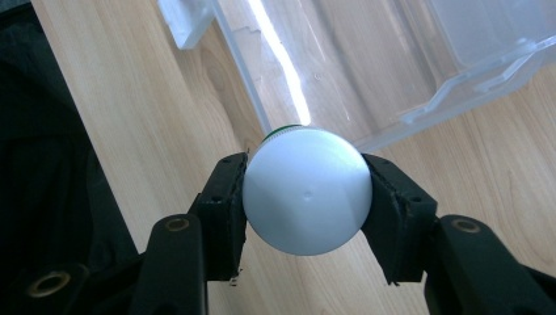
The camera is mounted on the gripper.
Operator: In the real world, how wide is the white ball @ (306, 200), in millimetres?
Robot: 39 millimetres
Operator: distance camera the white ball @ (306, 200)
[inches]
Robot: That's 3.4 inches.
